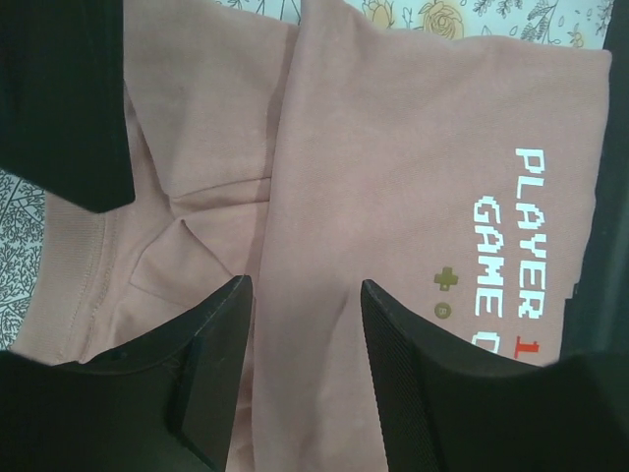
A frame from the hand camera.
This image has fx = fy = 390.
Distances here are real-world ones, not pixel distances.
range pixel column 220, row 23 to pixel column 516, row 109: 143 mm
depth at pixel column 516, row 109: 176 mm
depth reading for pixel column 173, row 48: 173 mm
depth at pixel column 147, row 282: 177 mm
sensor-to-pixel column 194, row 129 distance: 177 mm
